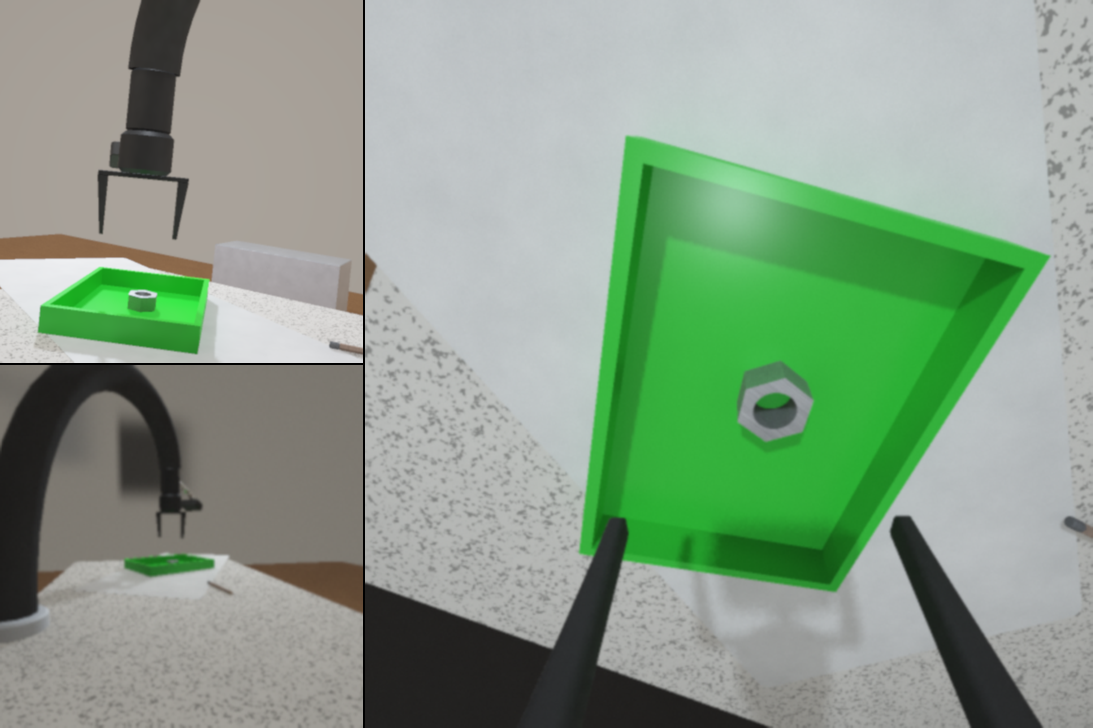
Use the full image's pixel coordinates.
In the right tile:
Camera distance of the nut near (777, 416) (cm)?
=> ~20.0 cm
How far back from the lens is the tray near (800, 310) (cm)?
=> ~18.1 cm
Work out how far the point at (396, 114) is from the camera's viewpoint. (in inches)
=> ~5.8 in
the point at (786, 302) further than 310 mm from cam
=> Nope
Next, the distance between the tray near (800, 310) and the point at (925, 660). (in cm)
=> ~34.6 cm
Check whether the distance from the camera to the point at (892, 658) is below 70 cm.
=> Yep
